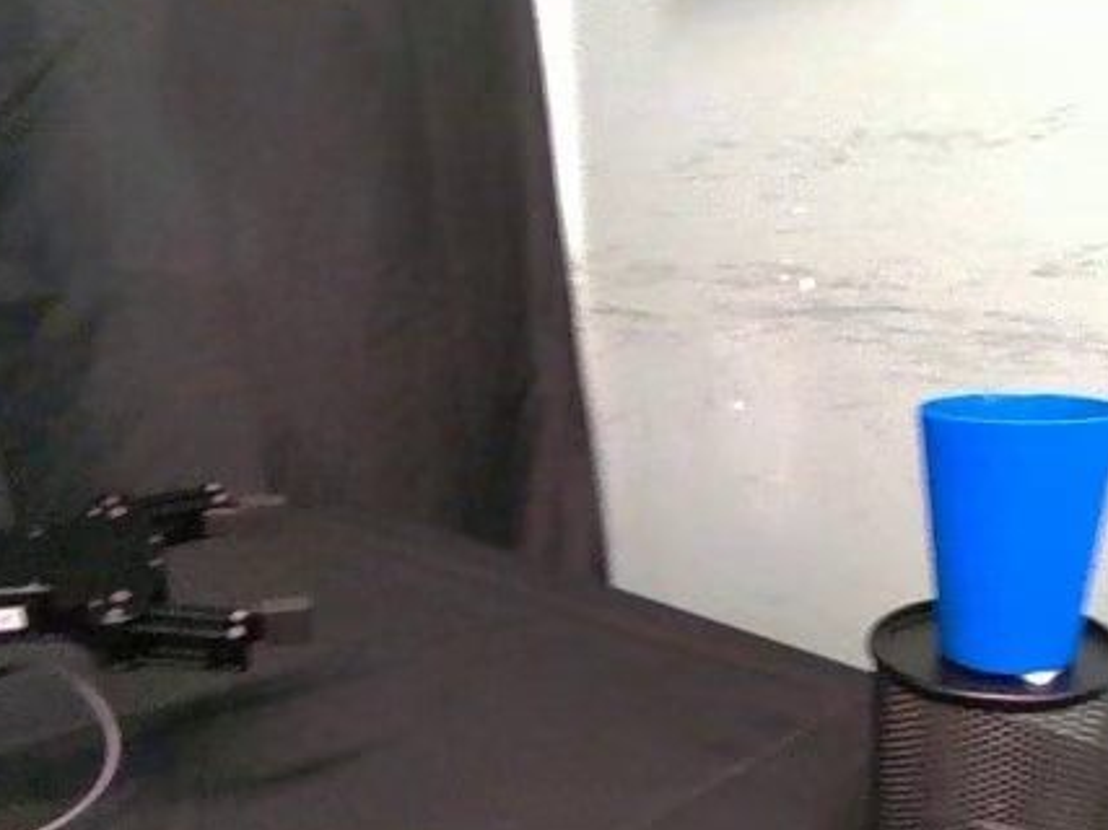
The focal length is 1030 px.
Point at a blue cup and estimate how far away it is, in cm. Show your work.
Pixel: (1018, 530)
Edge pixels: (930, 540), (1101, 540)
Size in the image = 1101 - 930 = 171 px
True size: about 5.1 cm
Distance from the camera = focal length * true size / size in the image = 1030 * 5.1 / 171 = 30.7 cm
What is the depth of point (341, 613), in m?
0.675
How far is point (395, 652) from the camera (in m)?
0.608
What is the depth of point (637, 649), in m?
0.598
